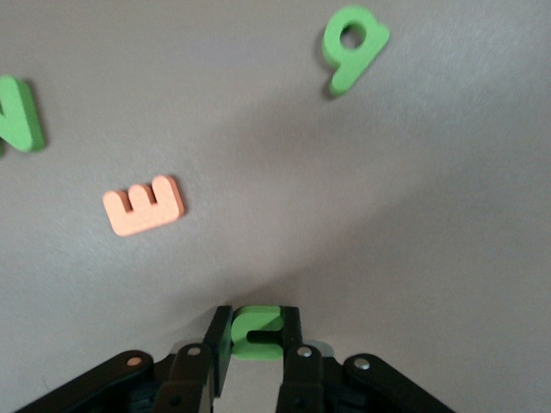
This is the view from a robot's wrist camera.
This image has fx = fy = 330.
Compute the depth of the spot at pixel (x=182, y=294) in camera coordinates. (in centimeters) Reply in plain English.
The camera sees the spot at pixel (x=182, y=294) at a depth of 15.9 cm.
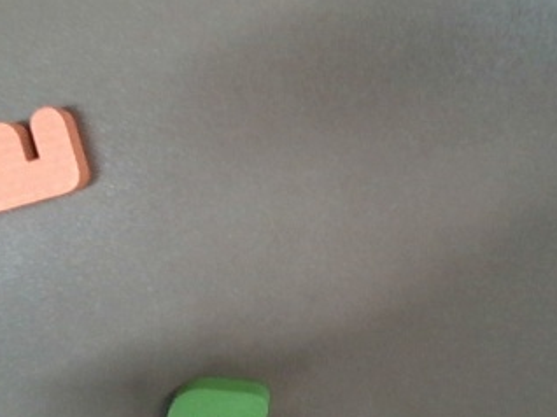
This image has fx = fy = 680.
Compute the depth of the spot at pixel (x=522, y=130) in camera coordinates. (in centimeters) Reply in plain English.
The camera sees the spot at pixel (x=522, y=130) at a depth of 16.3 cm.
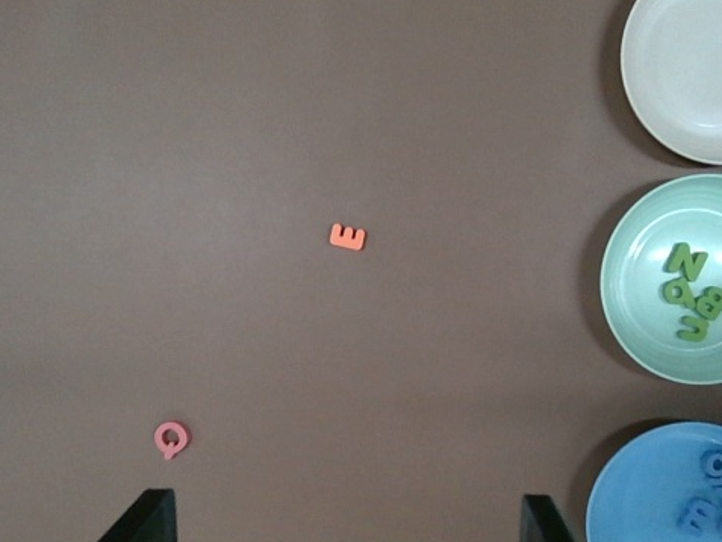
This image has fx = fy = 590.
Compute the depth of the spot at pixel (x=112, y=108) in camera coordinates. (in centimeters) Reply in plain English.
The camera sees the spot at pixel (x=112, y=108) at a depth of 59.0 cm.
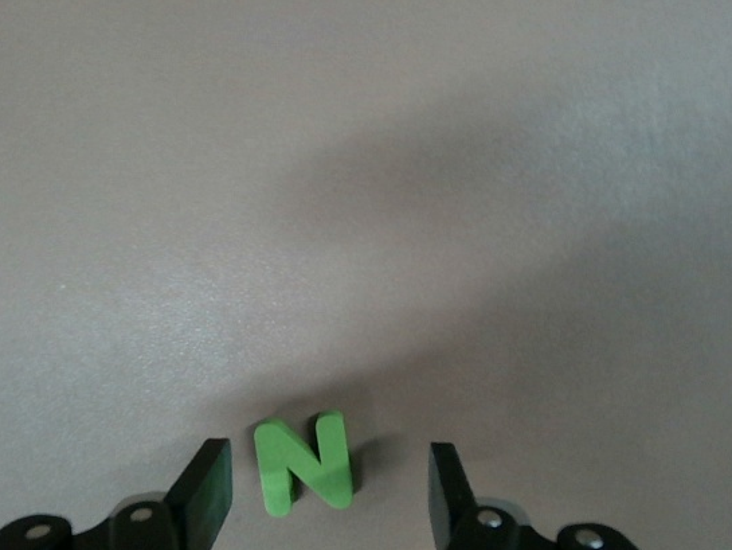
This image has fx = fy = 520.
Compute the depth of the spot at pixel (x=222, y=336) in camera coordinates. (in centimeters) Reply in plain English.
The camera sees the spot at pixel (x=222, y=336) at a depth of 17.5 cm.
